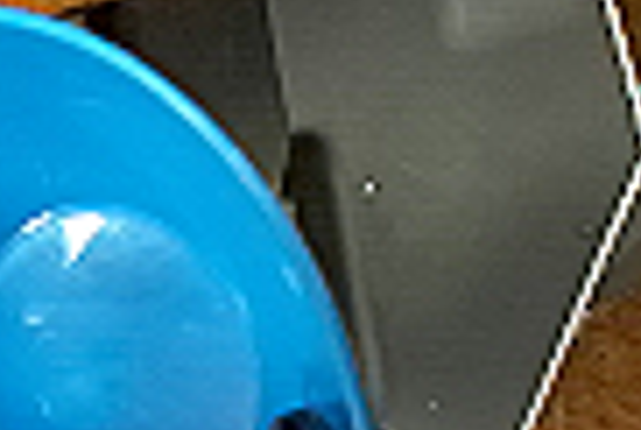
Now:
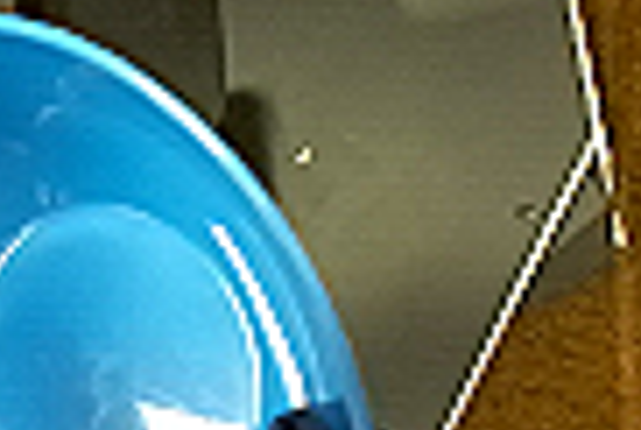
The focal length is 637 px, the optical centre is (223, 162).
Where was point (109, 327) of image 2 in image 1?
[197, 381]
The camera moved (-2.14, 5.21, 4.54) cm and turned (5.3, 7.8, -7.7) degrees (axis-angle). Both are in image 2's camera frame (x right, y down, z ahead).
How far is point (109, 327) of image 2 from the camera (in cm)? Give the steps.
Same point in image 1: (197, 381)
Lens distortion: small
Without the rotation = (197, 381) rotated by (-5.3, -7.8, 7.7) degrees = (72, 442)
Parallax in y = 442 - 327 = 115 px
Pixels from centre = 442 - 162 = 280 px
Depth = (focal length * move down - pixels from centre * move ahead) / parallax = (637 * 5.21 - 280 * 4.54) / 115 = (3318.77 - 1271.2) / 115 = 2047.57 / 115 = 17.8 cm
